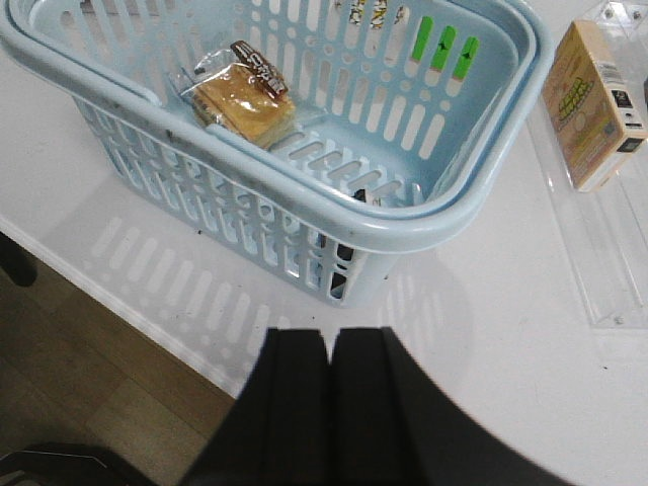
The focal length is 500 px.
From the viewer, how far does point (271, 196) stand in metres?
0.256

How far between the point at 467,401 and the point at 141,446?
808mm

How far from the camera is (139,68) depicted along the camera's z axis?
424 millimetres

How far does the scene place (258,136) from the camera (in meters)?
0.443

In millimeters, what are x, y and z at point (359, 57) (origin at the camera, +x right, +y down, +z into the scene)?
(33, -148, 426)

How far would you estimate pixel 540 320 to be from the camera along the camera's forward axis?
0.426 meters

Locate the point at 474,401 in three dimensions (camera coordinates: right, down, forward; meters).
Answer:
(0.118, 0.131, 0.385)

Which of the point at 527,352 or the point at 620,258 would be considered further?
the point at 620,258

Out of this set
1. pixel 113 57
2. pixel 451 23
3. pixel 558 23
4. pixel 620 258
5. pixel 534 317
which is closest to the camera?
pixel 451 23

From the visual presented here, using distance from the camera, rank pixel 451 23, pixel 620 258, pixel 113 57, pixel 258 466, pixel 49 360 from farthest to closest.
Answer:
pixel 49 360
pixel 620 258
pixel 113 57
pixel 451 23
pixel 258 466

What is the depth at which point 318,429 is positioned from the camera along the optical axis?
0.263 feet

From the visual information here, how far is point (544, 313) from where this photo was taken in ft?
1.409

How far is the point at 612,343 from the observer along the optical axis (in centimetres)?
42.0

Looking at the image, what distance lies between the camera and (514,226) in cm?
47.5

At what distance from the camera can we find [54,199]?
44.2cm

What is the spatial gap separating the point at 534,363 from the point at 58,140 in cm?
46.8

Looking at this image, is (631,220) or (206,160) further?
(631,220)

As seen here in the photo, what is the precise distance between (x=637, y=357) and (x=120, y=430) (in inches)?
36.17

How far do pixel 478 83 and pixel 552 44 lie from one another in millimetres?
65

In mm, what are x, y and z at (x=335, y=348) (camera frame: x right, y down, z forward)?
(3, 25, 107)

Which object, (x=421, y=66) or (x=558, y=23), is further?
(x=558, y=23)

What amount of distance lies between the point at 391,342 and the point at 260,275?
12.72 inches

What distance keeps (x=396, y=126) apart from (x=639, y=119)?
209 mm
